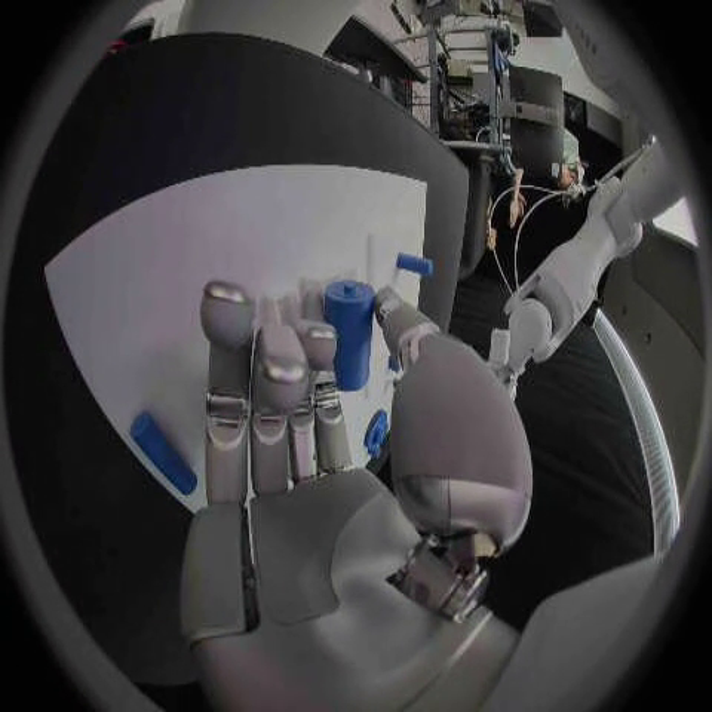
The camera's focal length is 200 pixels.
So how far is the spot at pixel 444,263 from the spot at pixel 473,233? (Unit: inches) 41.2 inches
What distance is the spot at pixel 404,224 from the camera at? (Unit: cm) 22.5 centimeters
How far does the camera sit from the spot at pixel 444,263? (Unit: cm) 43.4 centimeters
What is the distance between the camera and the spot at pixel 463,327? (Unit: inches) 63.8 inches
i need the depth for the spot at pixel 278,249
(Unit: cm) 11.5 centimeters
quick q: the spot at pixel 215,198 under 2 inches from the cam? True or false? false
